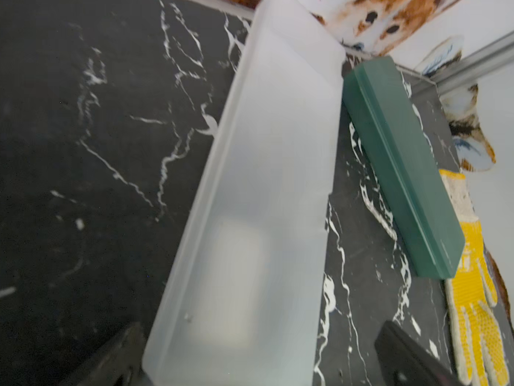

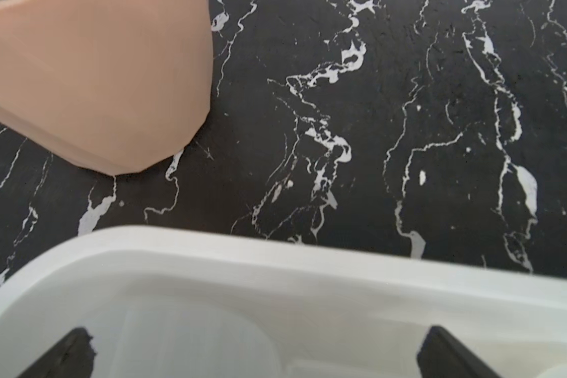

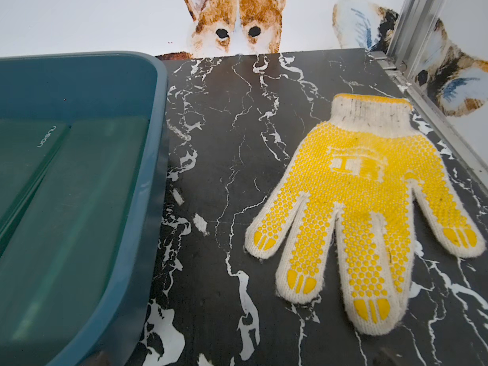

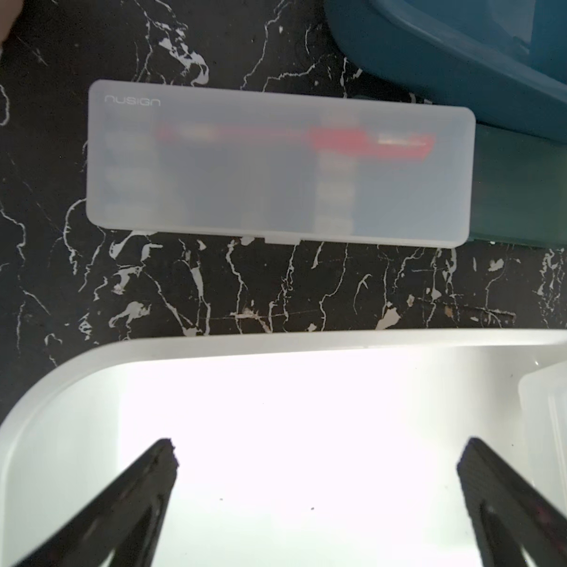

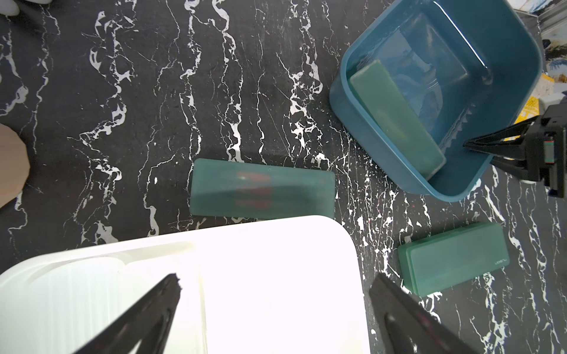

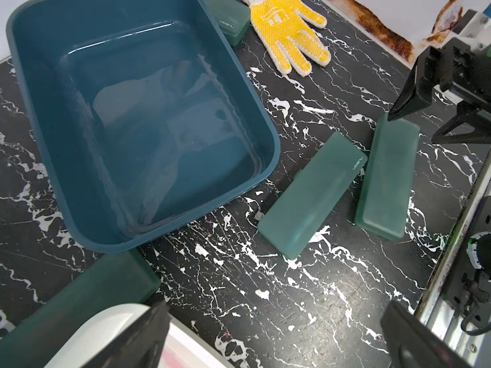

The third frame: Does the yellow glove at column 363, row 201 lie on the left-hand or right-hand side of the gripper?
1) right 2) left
1)
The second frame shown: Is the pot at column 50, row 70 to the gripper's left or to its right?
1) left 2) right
1)
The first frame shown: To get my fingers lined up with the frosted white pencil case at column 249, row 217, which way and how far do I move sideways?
left by 0.7 cm
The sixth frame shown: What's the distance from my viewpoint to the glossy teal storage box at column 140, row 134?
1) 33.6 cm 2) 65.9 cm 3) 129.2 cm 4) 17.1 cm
1)
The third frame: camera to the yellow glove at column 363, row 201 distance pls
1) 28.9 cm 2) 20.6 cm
2)
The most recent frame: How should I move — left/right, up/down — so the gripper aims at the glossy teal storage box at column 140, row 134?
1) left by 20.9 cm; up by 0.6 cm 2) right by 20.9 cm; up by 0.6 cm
1)
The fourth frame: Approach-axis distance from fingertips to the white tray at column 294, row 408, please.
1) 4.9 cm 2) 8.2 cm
2)
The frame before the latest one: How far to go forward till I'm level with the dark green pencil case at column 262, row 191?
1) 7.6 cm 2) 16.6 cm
2)
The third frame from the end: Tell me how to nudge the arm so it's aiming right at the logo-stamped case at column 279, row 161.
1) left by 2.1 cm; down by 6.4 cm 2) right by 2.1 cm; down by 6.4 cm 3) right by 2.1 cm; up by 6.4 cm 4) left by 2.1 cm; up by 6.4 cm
4)
